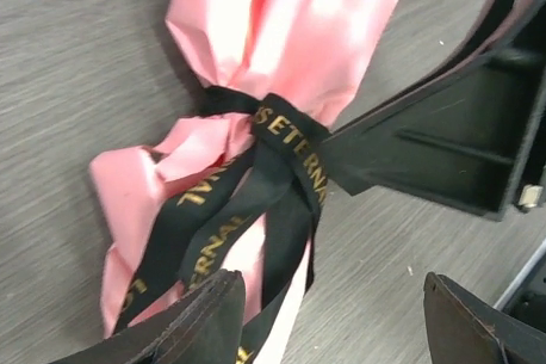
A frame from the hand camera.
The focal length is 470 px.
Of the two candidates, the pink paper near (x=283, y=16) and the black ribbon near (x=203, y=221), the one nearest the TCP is the black ribbon.
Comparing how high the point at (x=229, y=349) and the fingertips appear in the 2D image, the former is lower.
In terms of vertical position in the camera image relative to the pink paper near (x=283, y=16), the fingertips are further down.
